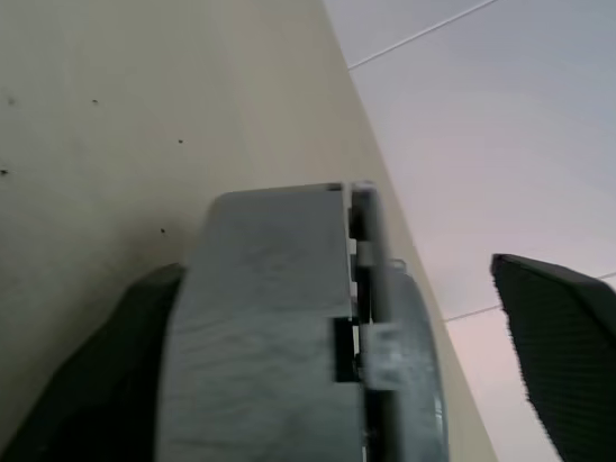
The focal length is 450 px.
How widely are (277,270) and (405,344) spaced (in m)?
0.024

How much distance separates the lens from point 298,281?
0.072 metres

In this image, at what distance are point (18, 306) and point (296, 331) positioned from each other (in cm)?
6.1

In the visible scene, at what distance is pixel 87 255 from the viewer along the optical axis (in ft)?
0.350

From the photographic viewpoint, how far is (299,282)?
7.2cm

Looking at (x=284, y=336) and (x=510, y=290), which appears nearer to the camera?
(x=284, y=336)

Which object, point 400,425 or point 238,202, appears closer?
point 400,425

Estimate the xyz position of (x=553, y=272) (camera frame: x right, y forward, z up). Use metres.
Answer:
(0.046, 0.082, -0.008)

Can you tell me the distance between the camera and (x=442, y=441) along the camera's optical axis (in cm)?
6.3

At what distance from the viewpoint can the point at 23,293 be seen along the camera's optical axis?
3.53 inches

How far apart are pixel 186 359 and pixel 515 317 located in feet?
0.228

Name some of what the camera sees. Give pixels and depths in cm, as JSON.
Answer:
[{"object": "lid", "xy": [401, 352], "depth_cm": 6.6}, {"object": "housing", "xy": [282, 340], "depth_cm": 6.5}]

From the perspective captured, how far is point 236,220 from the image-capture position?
8.7cm

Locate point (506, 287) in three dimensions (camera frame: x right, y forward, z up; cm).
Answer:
(4.4, 9.8, -1.3)

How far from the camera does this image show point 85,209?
0.366 feet

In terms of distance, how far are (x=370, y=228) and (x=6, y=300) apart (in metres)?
0.074

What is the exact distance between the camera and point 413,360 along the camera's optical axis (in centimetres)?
6.6

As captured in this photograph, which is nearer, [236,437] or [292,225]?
[236,437]
